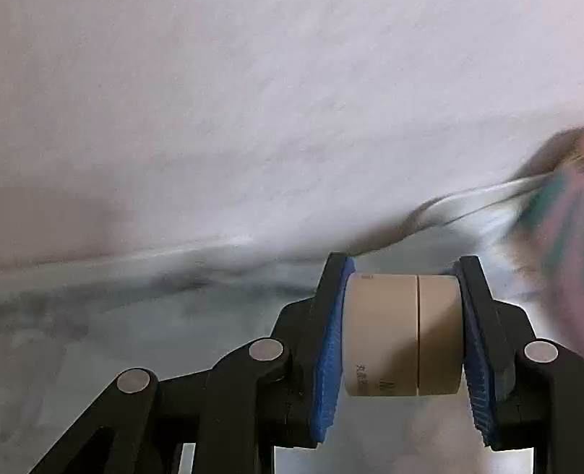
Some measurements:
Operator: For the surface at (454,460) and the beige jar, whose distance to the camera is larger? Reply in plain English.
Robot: I'd go with the surface at (454,460).
